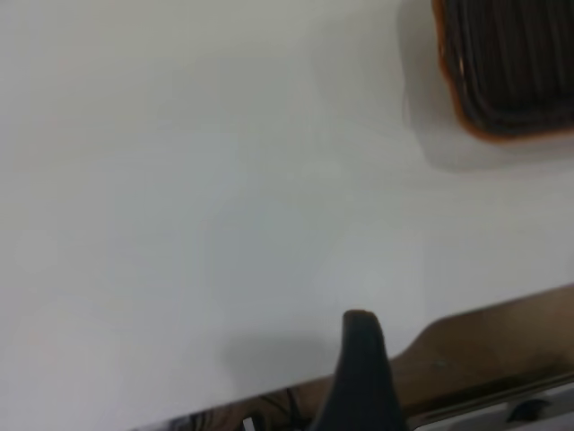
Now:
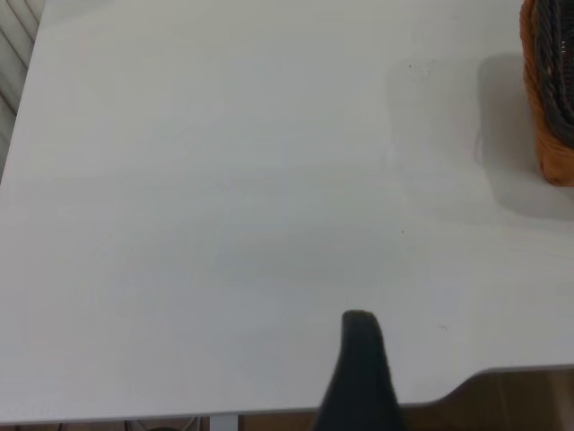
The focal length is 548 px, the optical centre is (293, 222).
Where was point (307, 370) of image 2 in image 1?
[284, 354]
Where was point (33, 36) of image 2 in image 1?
out of view
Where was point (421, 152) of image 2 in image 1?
[350, 122]
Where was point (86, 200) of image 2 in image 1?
[43, 238]
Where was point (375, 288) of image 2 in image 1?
[329, 269]
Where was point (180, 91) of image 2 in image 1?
[99, 98]
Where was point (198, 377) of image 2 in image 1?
[194, 380]
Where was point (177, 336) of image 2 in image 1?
[166, 349]
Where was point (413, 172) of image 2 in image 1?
[346, 146]
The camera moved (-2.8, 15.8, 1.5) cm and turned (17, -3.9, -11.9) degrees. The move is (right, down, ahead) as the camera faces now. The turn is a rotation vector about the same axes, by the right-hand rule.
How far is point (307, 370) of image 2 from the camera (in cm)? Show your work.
Match in image 1: (284, 354)
Lens distortion: small
With the camera's turn undone = (284, 354) rotated by (-17, 3.9, 11.9) degrees = (274, 542)
Disparity in y = 542 - 370 = 172 px
Pixels from centre = 542 - 222 = 320 px
Depth = (focal length · move down - pixels from centre · move ahead) / disparity = (548 · 15.8 - 320 · 1.5) / 172 = (8658.4 - 480) / 172 = 8178.4 / 172 = 47.5 cm
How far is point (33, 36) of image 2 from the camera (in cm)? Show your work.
Match in image 1: out of view, so can't triangulate
Estimated depth ≈ 66.7 cm
